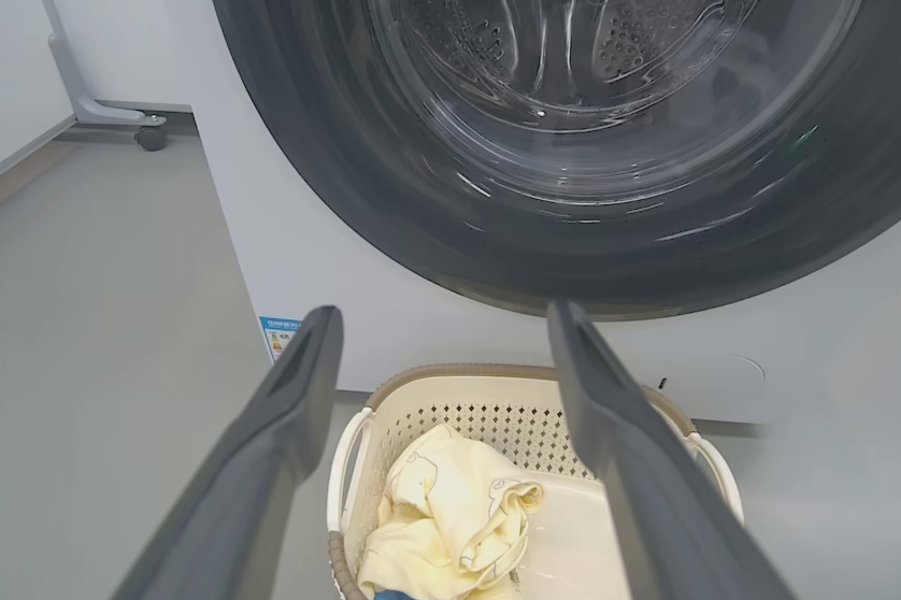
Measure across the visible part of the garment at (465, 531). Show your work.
True span ≈ 12.9 cm
Opposite edges: (380, 504), (524, 551)
Span in pixels = √((524 - 380)² + (551 - 504)²) = 151 px
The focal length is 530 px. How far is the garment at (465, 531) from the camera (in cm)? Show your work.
Distance from the camera = focal length × true span / span in pixels = 530 × 12.9 / 151 = 45.3 cm
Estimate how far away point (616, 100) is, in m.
0.427
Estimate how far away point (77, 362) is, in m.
0.697
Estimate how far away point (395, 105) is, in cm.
40.5
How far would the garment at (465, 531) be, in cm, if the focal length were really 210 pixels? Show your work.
Distance from the camera = focal length × true span / span in pixels = 210 × 12.9 / 151 = 17.9 cm
